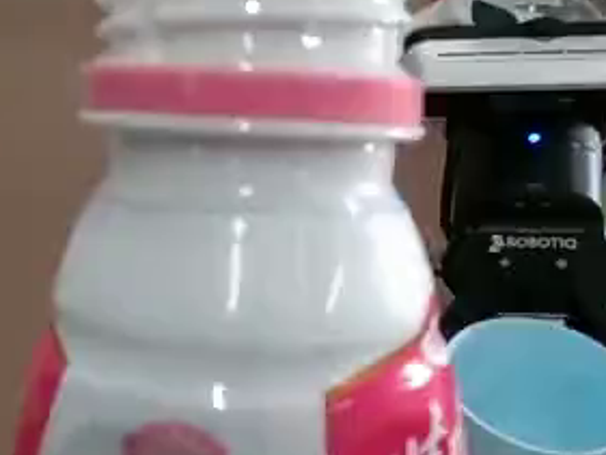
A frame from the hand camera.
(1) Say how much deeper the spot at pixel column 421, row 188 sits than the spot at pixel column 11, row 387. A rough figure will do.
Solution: 20 cm.
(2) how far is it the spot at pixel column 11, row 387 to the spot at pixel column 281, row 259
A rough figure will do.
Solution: 35 cm.
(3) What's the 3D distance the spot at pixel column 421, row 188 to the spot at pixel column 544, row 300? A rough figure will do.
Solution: 24 cm.
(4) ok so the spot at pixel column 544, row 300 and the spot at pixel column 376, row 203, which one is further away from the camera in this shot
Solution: The spot at pixel column 544, row 300.
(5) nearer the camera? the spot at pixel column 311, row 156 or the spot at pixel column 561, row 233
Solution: The spot at pixel column 311, row 156.
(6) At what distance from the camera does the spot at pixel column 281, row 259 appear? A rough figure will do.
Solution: 9 cm.
